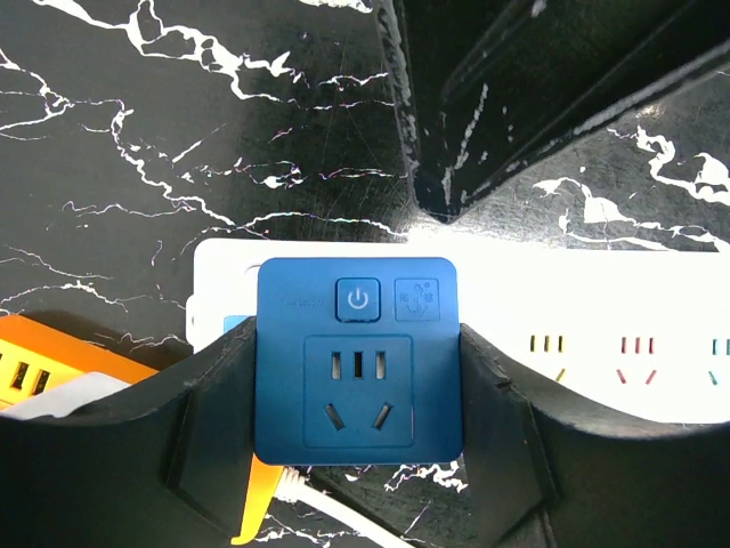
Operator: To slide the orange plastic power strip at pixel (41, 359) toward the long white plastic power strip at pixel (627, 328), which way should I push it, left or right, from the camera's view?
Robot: right
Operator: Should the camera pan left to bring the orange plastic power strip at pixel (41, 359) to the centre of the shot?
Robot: yes
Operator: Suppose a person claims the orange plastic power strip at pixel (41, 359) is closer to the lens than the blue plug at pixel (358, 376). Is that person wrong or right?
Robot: wrong
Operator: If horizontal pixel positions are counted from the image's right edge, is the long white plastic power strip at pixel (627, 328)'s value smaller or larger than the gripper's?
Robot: smaller
